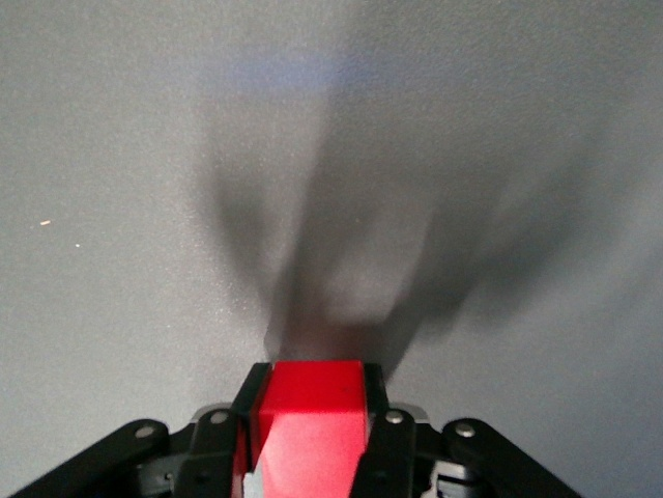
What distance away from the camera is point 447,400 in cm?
16.8

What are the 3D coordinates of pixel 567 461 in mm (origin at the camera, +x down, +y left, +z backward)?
(97, -108, -183)

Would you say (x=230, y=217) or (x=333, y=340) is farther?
(x=333, y=340)

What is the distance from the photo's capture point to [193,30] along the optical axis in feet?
0.36

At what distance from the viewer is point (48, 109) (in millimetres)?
119

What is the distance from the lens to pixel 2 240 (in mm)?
140

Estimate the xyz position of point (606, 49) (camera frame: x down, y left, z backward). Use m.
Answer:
(-0.055, -0.074, -0.108)

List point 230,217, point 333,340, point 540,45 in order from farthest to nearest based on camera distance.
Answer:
point 333,340, point 230,217, point 540,45

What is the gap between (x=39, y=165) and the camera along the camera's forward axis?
0.13m

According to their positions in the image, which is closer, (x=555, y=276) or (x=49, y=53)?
(x=49, y=53)

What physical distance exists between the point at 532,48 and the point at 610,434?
0.542 ft

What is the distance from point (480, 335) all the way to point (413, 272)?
0.04m

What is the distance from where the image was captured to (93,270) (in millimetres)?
144

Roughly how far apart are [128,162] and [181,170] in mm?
17

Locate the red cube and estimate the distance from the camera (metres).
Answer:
(310,414), 0.125 metres

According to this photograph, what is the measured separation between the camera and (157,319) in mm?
153

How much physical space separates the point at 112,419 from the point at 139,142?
12.9cm

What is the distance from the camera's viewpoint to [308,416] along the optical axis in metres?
0.12
